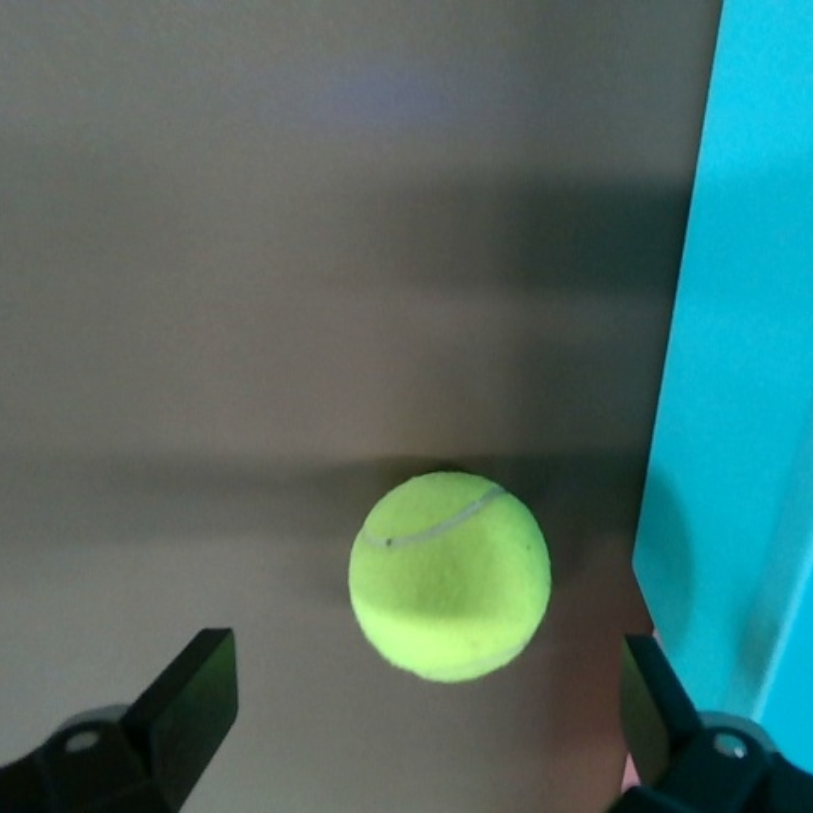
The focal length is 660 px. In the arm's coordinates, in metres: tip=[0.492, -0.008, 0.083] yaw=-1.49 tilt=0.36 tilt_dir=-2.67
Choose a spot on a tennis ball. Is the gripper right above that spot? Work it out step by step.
Tennis ball: pixel (447, 566)
Where the gripper would land: (420, 550)
Gap right in the picture ≈ 0.008 m
Gap up in the picture ≈ -0.004 m
Picture right, in the arm's axes = (cos(yaw), sin(yaw)) = (cos(-1.49), sin(-1.49)) = (0.081, -0.997)
Picture up, in the arm's axes = (-sin(yaw), cos(yaw)) = (0.997, 0.081)
Move = gap right · picture right + gap up · picture up = 0.008 · (0.081, -0.997) + (-0.004) · (0.997, 0.081) = (-0.003, -0.008) m
Goal = tip + move = (0.492, -0.008) + (-0.003, -0.008) = (0.489, -0.016) m
Length of the move = √((-0.003)² + (-0.008)²) = 0.009 m
Lined up (within 0.02 m)? 0.009 < 0.02, so yes
